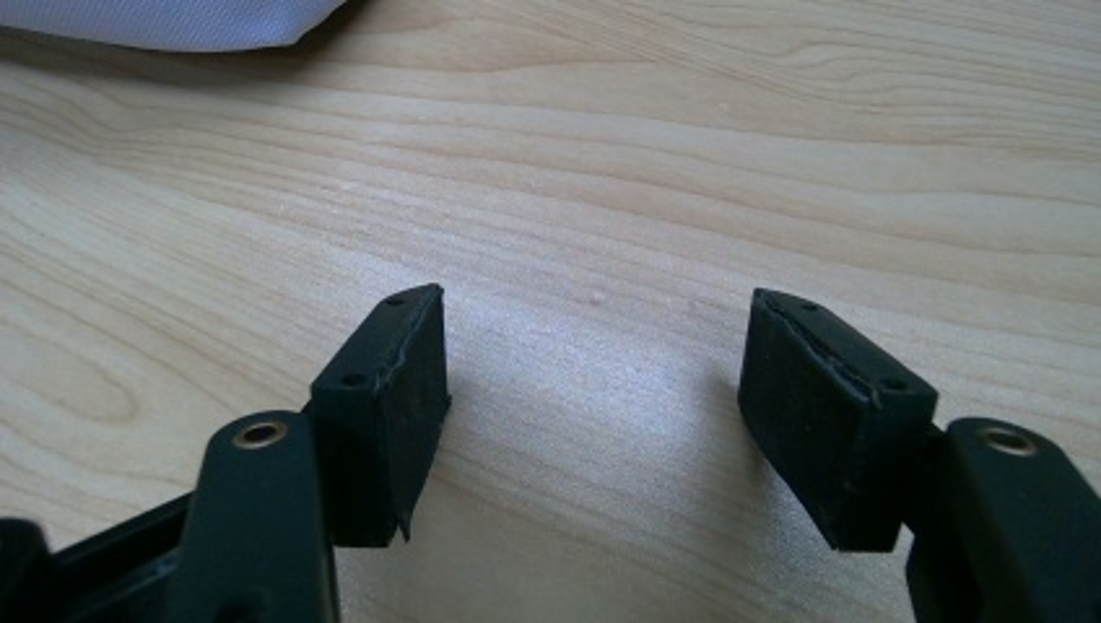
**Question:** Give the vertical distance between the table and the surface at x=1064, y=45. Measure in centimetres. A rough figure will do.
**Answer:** Its height is 0 centimeters.

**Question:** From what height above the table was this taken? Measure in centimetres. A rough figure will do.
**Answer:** The camera is at 10 centimeters.

